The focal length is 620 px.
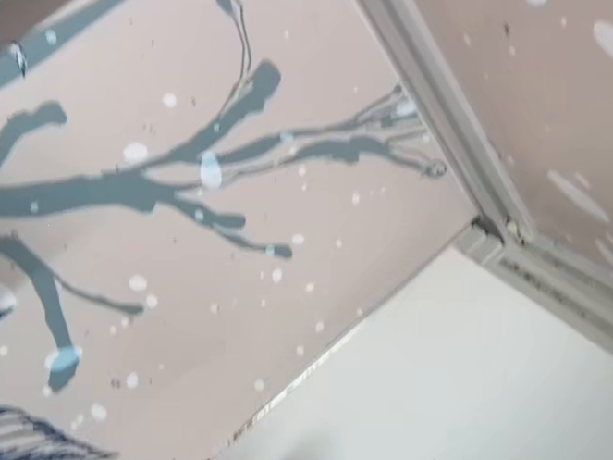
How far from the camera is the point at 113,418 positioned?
0.627 meters

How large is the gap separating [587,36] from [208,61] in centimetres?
33.5

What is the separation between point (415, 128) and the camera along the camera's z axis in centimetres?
61.9

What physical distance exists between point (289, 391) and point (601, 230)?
33.0cm

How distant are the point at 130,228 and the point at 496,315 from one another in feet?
1.085

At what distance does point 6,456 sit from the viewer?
2.005 ft

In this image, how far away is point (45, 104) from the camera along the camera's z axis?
1.767ft

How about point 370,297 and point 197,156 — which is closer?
point 197,156

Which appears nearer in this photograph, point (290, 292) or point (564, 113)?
point (564, 113)

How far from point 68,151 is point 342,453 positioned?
32.7cm

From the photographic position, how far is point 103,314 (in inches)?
23.63

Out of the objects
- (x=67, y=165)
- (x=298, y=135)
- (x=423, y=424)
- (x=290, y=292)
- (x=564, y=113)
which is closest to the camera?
(x=564, y=113)

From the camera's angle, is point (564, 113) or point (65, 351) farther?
point (65, 351)

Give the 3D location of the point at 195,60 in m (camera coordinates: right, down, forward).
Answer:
(-0.095, -0.141, 0.555)

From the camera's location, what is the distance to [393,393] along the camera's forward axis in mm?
523

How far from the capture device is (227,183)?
594 millimetres

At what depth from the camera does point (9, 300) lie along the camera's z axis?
0.577m

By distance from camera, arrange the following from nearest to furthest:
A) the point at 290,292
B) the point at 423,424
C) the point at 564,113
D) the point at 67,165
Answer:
the point at 564,113 < the point at 423,424 < the point at 67,165 < the point at 290,292

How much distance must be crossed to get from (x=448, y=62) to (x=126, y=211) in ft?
1.038

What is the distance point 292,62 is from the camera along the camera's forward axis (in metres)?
0.573

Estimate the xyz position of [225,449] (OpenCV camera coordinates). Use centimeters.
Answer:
(-7.2, 19.0, 61.7)

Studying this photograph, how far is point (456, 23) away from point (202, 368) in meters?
0.387

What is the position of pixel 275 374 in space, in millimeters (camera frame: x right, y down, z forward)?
(-27, 134, 656)
